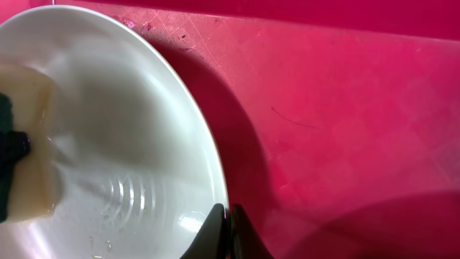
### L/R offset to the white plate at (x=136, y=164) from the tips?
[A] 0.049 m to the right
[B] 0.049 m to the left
[B] 0.049 m to the left

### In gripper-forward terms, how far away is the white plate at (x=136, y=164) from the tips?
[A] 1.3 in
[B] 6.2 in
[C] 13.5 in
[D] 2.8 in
[A] 1.3 in

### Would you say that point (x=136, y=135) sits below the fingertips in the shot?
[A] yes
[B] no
[B] no

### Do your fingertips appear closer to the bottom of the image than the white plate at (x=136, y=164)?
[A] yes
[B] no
[A] yes

